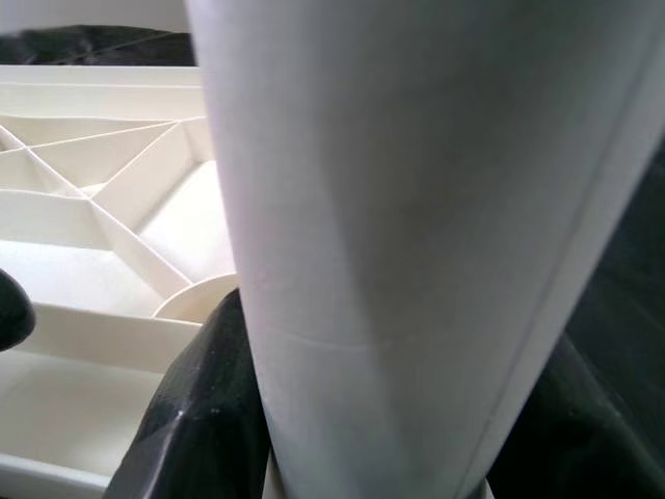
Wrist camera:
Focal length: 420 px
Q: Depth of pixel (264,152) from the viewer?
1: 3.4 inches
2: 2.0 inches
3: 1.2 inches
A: 2
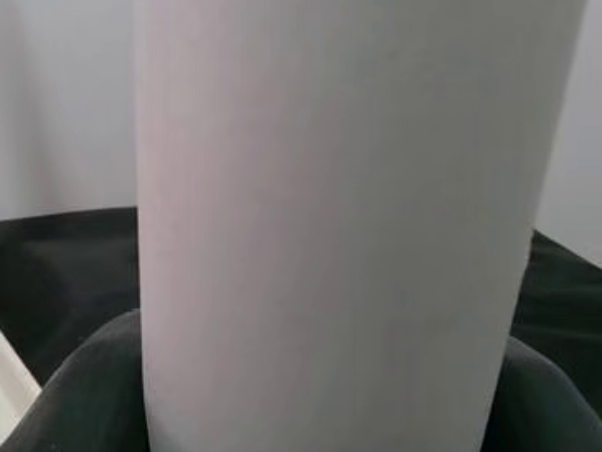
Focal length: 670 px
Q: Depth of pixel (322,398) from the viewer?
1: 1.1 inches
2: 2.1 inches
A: 2
